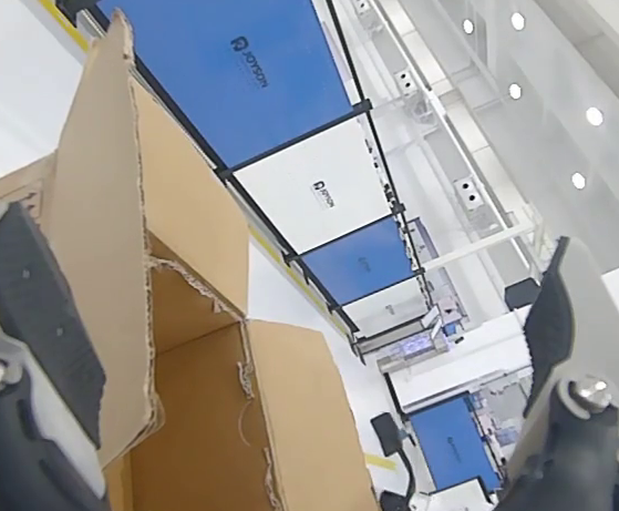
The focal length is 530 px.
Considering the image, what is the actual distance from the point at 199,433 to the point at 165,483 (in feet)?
0.195

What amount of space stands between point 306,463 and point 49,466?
509mm

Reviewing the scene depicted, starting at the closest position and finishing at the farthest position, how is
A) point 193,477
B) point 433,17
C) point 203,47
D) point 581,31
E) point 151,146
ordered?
point 151,146
point 193,477
point 203,47
point 581,31
point 433,17

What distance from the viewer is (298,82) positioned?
2912mm

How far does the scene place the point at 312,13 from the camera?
2591 mm

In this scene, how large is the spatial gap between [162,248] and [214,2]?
2.299 m

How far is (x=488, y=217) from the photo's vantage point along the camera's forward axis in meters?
7.106

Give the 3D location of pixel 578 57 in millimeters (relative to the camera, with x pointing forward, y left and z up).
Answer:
(5893, -3069, 2260)

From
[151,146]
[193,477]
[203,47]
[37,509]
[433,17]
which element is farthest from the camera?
[433,17]

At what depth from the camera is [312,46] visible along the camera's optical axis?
274.2 cm

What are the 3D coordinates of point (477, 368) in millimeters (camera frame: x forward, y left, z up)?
(5731, -1785, -1193)

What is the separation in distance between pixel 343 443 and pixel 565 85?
6722 millimetres

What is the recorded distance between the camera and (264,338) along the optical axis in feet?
1.982

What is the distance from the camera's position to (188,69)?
265.2 centimetres

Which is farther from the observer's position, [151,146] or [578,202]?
[578,202]

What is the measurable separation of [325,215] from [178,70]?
166.9cm

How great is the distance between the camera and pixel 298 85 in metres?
2.937

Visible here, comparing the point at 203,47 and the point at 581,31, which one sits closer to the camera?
the point at 203,47

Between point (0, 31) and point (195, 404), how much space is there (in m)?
1.734

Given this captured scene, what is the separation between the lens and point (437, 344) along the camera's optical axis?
5934 millimetres

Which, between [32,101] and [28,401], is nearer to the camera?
[28,401]

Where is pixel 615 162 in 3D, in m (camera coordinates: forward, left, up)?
(5.920, -3.444, 1.048)

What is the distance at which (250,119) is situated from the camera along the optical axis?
3047mm
